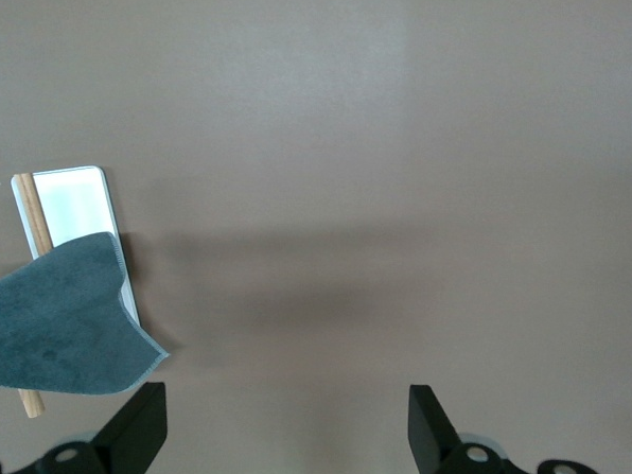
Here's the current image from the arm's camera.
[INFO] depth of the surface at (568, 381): 56.7 centimeters.
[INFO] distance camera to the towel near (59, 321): 40.7 centimeters.
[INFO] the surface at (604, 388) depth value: 57.2 centimeters.
